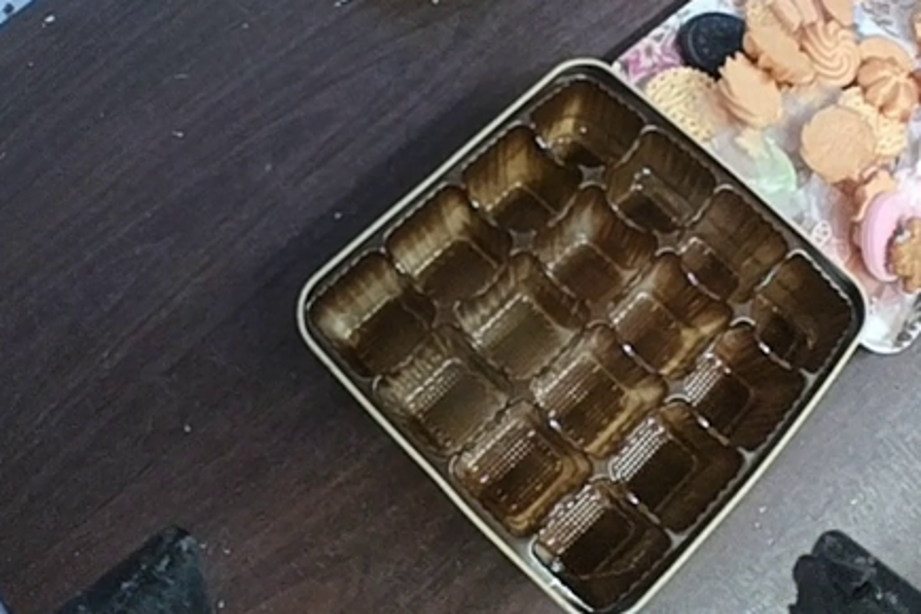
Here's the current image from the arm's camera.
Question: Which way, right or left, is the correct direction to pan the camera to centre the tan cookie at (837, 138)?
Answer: right

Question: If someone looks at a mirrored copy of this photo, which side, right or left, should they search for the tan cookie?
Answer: left

